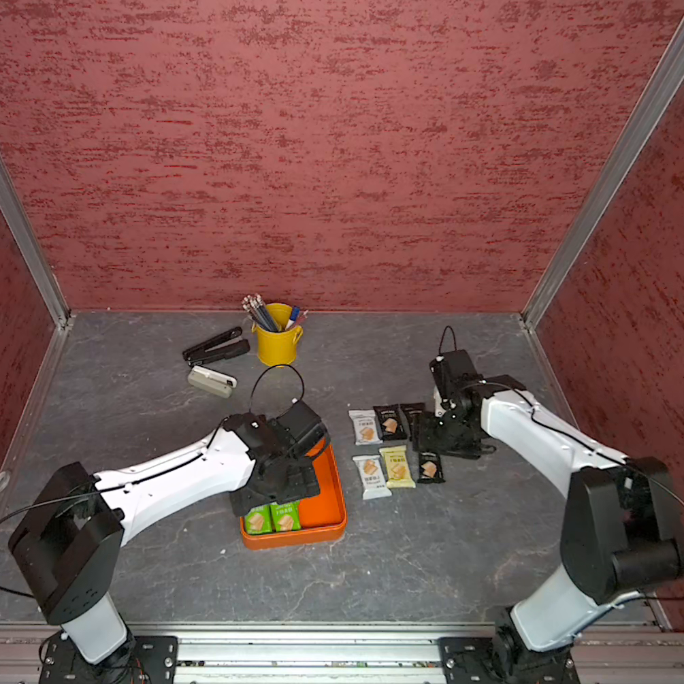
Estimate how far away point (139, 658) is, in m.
0.754
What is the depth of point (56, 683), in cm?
73.6
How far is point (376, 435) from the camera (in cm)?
99.9
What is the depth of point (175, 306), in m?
1.269
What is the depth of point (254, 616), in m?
0.800
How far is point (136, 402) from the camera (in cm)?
106.7
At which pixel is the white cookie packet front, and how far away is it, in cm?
(370, 473), 94.7 cm
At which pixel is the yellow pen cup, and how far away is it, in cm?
(277, 346), 109.9 cm
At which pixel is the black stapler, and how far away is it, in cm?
(231, 342), 114.2 cm
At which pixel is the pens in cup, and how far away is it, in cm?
(253, 303), 101.3 cm
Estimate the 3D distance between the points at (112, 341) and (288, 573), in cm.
67.8
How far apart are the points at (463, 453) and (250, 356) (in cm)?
51.8
